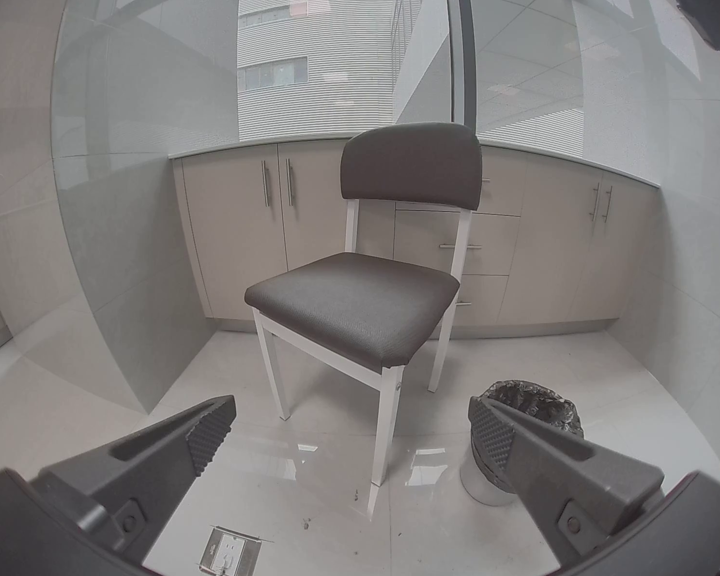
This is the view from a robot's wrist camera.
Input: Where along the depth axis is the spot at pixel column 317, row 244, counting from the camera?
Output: 84.4 cm
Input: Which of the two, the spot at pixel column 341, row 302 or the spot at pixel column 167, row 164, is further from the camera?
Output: The spot at pixel column 167, row 164
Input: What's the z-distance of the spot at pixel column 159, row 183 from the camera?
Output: 65.3 cm
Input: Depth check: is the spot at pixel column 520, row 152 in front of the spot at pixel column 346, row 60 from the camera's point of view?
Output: Yes
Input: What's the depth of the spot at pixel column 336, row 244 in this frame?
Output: 84.3 cm
